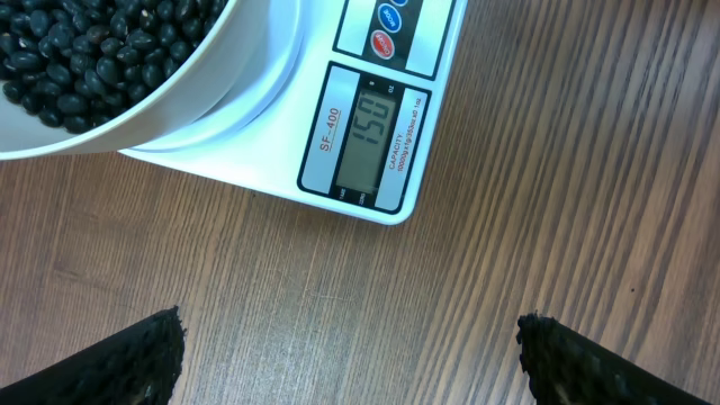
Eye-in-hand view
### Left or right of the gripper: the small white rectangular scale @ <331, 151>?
left

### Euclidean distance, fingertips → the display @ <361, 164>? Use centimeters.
10.8 cm

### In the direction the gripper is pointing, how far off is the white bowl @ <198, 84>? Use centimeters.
5.2 cm

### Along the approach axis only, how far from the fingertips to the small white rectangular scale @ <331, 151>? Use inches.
4.3 in

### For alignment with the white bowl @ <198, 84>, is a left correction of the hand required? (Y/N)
Y

